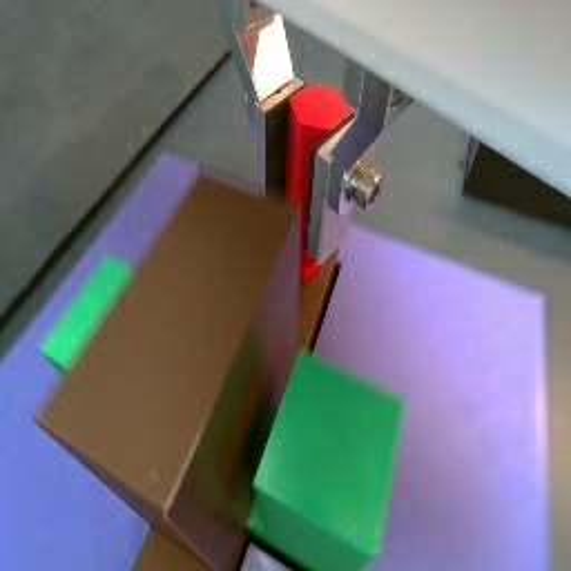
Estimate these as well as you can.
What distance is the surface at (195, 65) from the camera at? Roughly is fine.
About 14 inches.

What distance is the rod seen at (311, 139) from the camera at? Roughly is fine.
About 5 inches.

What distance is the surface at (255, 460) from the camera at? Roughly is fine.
About 4 inches.

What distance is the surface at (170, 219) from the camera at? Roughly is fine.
About 4 inches.

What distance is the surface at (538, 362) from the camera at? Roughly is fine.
About 6 inches.

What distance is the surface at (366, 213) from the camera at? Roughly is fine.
About 11 inches.

